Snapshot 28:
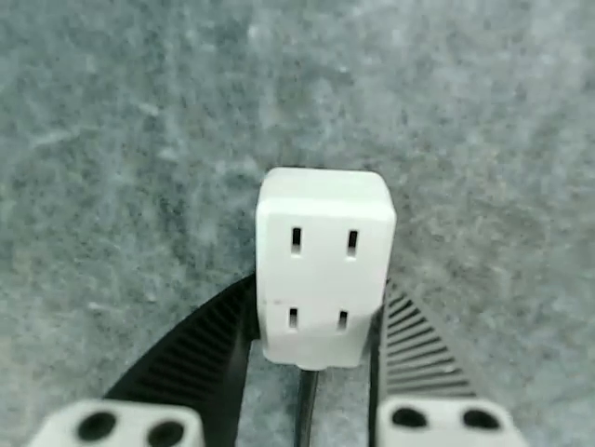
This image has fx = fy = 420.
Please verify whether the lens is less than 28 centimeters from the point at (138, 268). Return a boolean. True
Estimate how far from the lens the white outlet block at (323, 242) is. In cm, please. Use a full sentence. The white outlet block at (323, 242) appears at a camera distance of 9.1 centimeters.
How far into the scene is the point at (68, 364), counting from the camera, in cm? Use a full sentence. The estimated depth of the point at (68, 364) from the camera is 13.6 centimeters.
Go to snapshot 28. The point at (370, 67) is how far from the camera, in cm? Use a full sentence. Looking through the camera, the point at (370, 67) is about 9.2 centimeters away.
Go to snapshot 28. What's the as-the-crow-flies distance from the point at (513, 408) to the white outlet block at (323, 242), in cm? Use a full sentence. The point at (513, 408) and the white outlet block at (323, 242) sit about 8.8 centimeters from each other.
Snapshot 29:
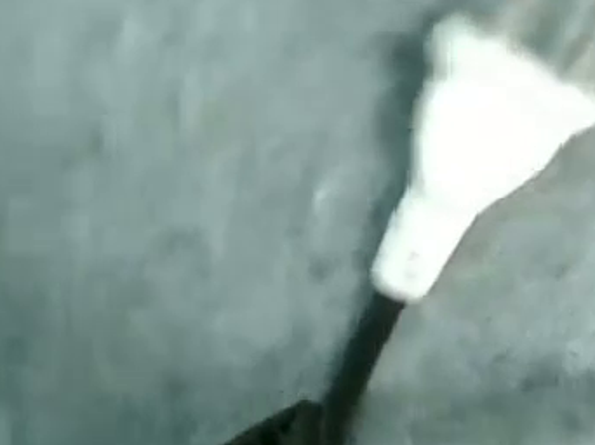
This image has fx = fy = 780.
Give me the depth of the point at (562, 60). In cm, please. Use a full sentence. The distance between the lens and the point at (562, 60) is 10.9 centimeters.
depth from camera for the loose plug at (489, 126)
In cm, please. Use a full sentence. The camera's distance to the loose plug at (489, 126) comes out to 11.2 centimeters.
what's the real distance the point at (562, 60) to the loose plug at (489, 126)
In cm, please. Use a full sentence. The segment joining the point at (562, 60) and the loose plug at (489, 126) has a length of 1.3 centimeters.
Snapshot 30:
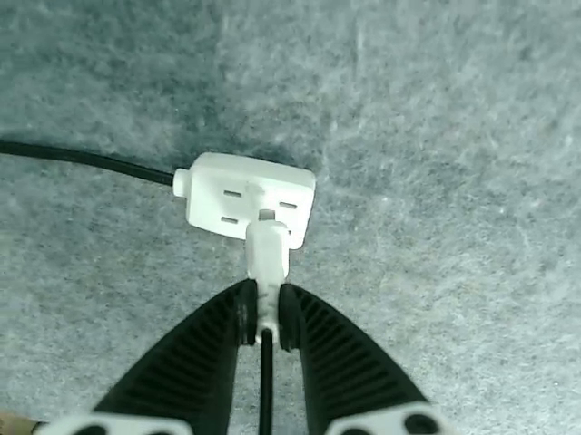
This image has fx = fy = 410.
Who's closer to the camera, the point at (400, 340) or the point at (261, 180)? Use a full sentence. Comparing the point at (400, 340) with the point at (261, 180), the nearer to the camera is the point at (261, 180).
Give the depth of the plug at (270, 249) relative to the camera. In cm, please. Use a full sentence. The plug at (270, 249) has a depth from the camera of 13.4 centimeters.
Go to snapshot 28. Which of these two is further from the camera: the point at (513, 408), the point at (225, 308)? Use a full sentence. Of the point at (513, 408) and the point at (225, 308), the camera is farther from the point at (513, 408).
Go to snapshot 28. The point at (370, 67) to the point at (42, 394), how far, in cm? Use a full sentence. The point at (370, 67) and the point at (42, 394) sit about 14.6 centimeters from each other.
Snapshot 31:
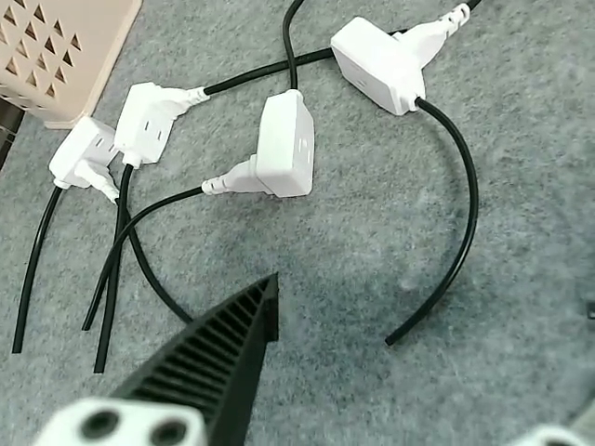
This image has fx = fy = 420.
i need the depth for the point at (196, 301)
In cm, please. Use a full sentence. The point at (196, 301) sits 22.5 centimeters from the camera.
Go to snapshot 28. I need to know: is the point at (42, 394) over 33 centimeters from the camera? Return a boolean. False
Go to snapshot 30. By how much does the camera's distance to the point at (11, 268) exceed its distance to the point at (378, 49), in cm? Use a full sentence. Along the optical axis, the point at (11, 268) is offset behind the point at (378, 49) by 4.1 centimeters.
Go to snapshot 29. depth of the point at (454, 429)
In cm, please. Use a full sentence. The distance between the lens and the point at (454, 429) is 12.9 centimeters.
